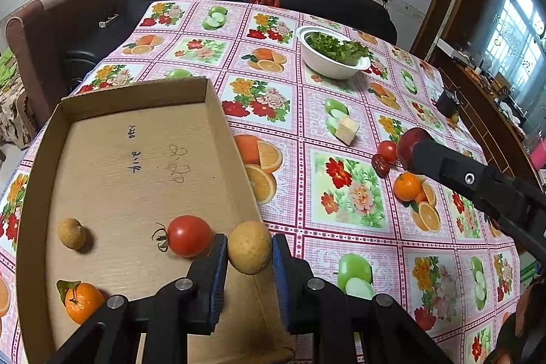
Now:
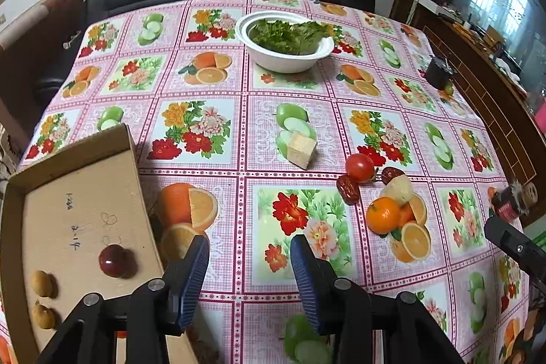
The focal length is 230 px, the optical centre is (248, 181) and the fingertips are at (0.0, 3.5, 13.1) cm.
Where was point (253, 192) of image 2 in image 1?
[310, 153]
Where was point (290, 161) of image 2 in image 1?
[338, 137]
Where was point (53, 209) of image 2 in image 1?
[110, 136]
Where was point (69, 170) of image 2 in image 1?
[133, 108]
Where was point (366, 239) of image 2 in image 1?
[394, 204]
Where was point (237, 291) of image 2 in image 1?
[299, 225]
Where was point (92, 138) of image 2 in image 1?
[171, 81]
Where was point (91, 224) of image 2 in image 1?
[156, 153]
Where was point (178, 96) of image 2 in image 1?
[244, 74]
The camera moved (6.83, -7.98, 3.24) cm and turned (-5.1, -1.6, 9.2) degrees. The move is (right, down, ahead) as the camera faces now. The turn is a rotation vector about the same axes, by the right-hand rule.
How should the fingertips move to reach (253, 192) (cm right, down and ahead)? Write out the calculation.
Match in image 1: (310, 153)
Lens distortion: small
Corrected for the turn = (310, 153) rotated by (5.1, 1.6, -9.2) degrees = (311, 121)
Shift in y = 121 − 192 = -71 px
Pixels from centre = 121 − 181 = -60 px
Depth = (focal length × move down − pixels from centre × move ahead) ÷ shift = (230 × (-7.98) − (-60) × 3.24) ÷ (-71) = (-1835.4 − (-194.4)) ÷ (-71) = -1641 ÷ (-71) = 23.1 cm
Right of the camera = (x − centre x) × depth ÷ focal length = (253 − 248) × 23.1 ÷ 230 = 0.5 cm
Down from the camera = (y − centre y) × depth ÷ focal length = (192 − 181) × 23.1 ÷ 230 = 1.1 cm
From the fingertips = (right, down, depth) − fingertips = (0.5, 1.1, 23.1) − (0.0, 3.5, 13.1) = (0.5, -2.4, 10.0) cm
Is that point where the fingertips would close? no
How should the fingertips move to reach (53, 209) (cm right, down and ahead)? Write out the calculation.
Match in image 1: (110, 136)
Lens distortion: too large to triangulate
Depth by eye ≈ 19.8 cm
Right of the camera ≈ -23.3 cm
Down from the camera ≈ 3.4 cm
From the fingertips = (right, down, depth) − fingertips = (-23.3, 3.4, 19.8) − (0.0, 3.5, 13.1) = (-23.3, -0.1, 6.7) cm
Is that point where the fingertips would close? no
